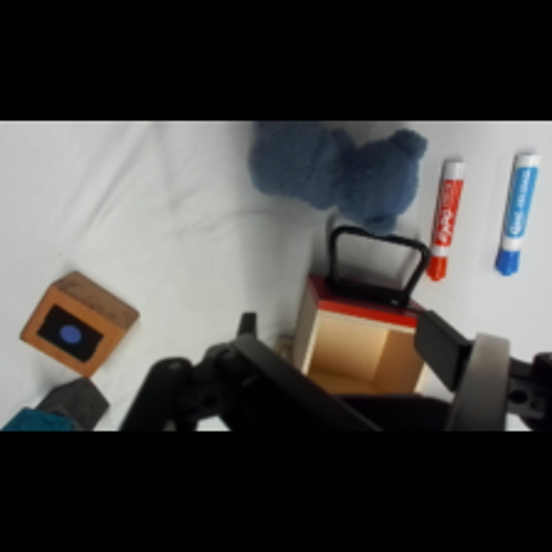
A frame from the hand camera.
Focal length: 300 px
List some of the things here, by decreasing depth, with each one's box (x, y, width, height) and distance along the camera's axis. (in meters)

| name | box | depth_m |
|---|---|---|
| wooden drawer box | [293, 276, 131, 118] | 0.361 |
| wooden block | [22, 274, 116, 103] | 0.322 |
| red marker | [426, 163, 40, 118] | 0.288 |
| blue marker | [495, 155, 45, 121] | 0.284 |
| blue teddy bear | [249, 121, 177, 116] | 0.252 |

